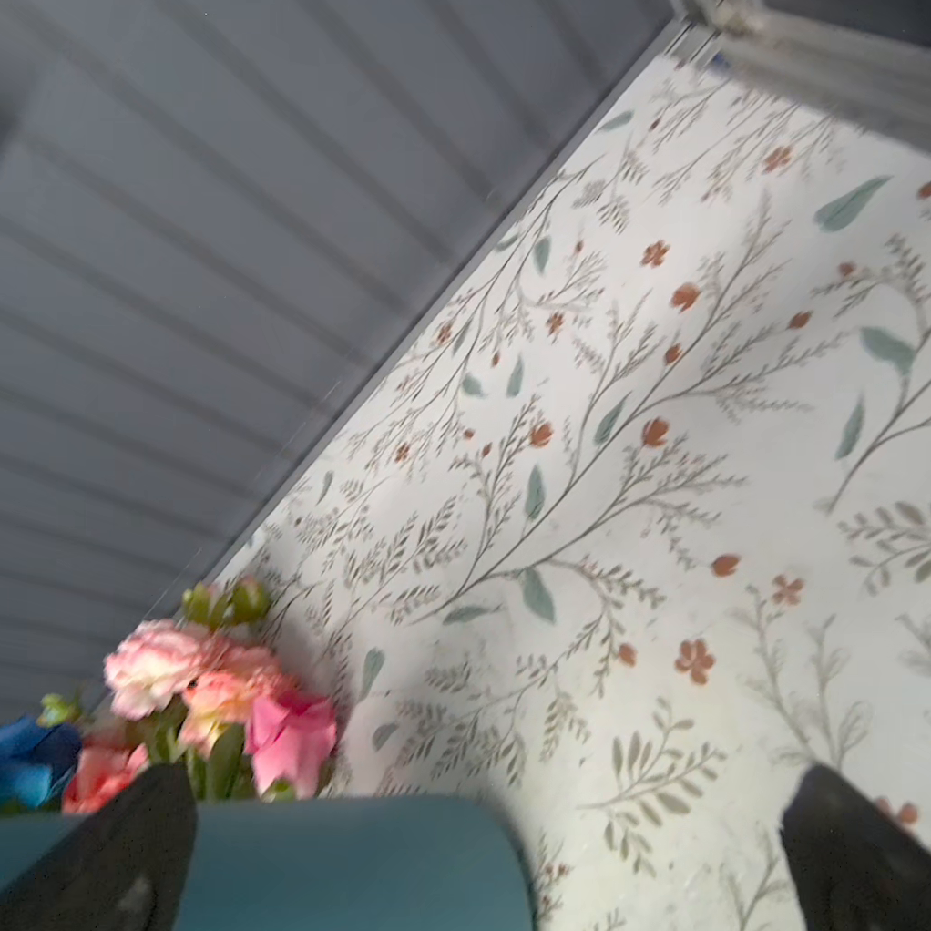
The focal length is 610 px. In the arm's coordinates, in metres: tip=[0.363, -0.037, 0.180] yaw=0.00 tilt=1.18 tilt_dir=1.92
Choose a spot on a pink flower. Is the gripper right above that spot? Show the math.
Pink flower: at (289, 746)
Where the gripper would land: (827, 856)
Offset right in the picture ≈ -0.257 m
Offset up in the picture ≈ 0.053 m
Picture right, in the arm's axes = (cos(yaw), sin(yaw)) = (cos(0.00), sin(0.00)) = (1.000, 0.000)
Picture up, in the arm's axes = (-sin(yaw), cos(yaw)) = (0.000, 1.000)
Move = offset right × picture right + offset up × picture up = -0.257 × (1.000, 0.000) + 0.053 × (0.000, 1.000) = (-0.257, 0.053) m
Target = tip + move = (0.363, -0.037) + (-0.257, 0.053) = (0.106, 0.016) m
Distance to move = √((-0.257)² + 0.053²) = 0.262 m
Lined up (within 0.02 m)? 0.262 ≥ 0.02, so no
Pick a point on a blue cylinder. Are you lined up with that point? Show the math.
Blue cylinder: at (350, 902)
Where the gripper would land: (827, 856)
Offset right in the picture ≈ -0.124 m
Offset up in the picture ≈ -0.013 m
Picture right, in the arm's axes = (cos(yaw), sin(yaw)) = (cos(0.00), sin(0.00)) = (1.000, 0.000)
Picture up, in the arm's axes = (-sin(yaw), cos(yaw)) = (0.000, 1.000)
Move = offset right × picture right + offset up × picture up = -0.124 × (1.000, 0.000) + (-0.013) × (0.000, 1.000) = (-0.124, -0.013) m
Target = tip + move = (0.363, -0.037) + (-0.124, -0.013) = (0.239, -0.050) m
Distance to move = √((-0.124)² + (-0.013)²) = 0.125 m
Lined up (within 0.02 m)? 0.125 ≥ 0.02, so no
